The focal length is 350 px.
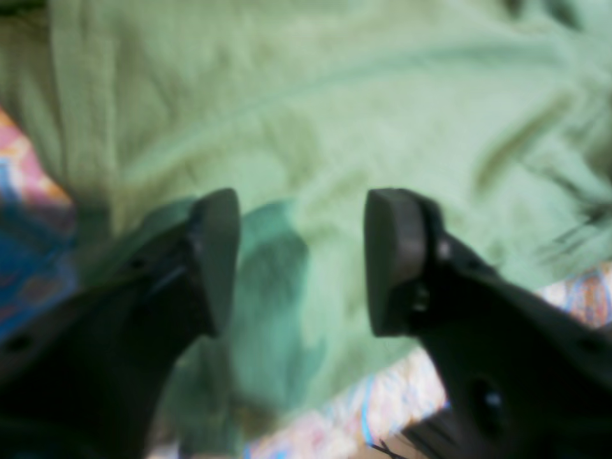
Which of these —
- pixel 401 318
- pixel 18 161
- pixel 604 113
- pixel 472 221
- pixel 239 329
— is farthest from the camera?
pixel 604 113

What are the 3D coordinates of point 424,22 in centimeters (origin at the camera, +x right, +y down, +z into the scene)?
(6.7, -11.8, 19.6)

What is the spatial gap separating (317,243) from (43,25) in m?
0.14

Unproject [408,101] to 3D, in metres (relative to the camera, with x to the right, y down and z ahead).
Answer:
(0.055, -0.069, 0.187)

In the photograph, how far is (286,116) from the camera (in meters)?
0.17

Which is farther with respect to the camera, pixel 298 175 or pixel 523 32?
pixel 523 32

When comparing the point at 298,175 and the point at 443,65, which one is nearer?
the point at 298,175

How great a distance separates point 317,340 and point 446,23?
197 millimetres

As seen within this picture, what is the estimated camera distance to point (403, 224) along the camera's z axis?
88mm

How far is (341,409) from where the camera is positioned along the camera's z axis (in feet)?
0.74

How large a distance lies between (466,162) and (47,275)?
0.724 feet

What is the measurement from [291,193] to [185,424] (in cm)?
12.5

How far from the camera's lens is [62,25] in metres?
0.13

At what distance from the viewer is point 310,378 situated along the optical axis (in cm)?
19.1

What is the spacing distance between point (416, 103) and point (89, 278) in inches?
7.13

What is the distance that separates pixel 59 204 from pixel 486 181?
0.23 m

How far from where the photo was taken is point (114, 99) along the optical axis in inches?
5.40

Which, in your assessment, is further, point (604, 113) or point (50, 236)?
point (604, 113)

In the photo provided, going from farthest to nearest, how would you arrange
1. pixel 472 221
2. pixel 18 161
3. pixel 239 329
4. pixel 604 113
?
pixel 604 113
pixel 472 221
pixel 239 329
pixel 18 161

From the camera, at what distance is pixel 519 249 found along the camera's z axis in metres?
0.24

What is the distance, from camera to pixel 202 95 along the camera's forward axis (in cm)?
15.1

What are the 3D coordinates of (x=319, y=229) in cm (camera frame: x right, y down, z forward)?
(0.7, 0.0, 18.3)

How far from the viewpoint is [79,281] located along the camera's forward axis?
0.487 feet
